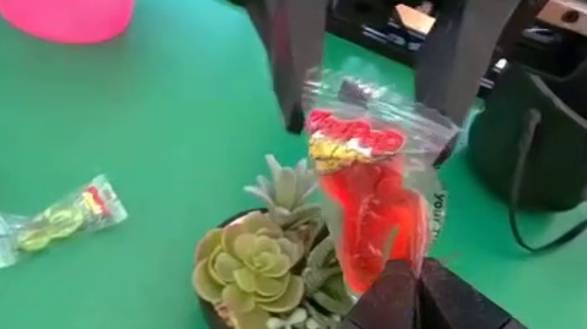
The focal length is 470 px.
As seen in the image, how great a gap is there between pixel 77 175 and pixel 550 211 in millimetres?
454

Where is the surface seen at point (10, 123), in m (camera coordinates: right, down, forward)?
(-0.212, -0.030, 0.384)

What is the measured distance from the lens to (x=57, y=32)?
0.453 meters

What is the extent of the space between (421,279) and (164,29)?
485 millimetres

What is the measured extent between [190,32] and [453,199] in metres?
0.330

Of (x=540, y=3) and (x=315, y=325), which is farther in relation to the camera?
(x=315, y=325)

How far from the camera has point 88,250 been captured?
0.328m

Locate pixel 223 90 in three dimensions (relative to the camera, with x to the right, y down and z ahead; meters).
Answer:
(-0.067, -0.072, 0.480)

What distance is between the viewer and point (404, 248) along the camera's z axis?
10.7cm

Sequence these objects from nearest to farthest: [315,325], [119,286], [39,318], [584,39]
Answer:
1. [584,39]
2. [315,325]
3. [39,318]
4. [119,286]

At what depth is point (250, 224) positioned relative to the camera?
285 millimetres

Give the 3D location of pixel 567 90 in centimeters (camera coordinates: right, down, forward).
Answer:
(32.0, -8.8, 51.8)

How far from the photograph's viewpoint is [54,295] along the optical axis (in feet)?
0.991

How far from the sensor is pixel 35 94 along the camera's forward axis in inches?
16.15

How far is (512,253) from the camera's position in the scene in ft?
1.432

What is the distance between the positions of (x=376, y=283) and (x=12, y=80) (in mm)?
416

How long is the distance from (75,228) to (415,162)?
287mm

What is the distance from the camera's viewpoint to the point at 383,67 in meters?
0.600

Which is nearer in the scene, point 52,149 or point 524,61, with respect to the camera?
point 524,61

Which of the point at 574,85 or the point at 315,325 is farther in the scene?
the point at 574,85

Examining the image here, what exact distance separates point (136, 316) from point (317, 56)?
0.249 meters

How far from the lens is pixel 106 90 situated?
1.430ft

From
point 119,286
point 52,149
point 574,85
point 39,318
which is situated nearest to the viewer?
point 39,318
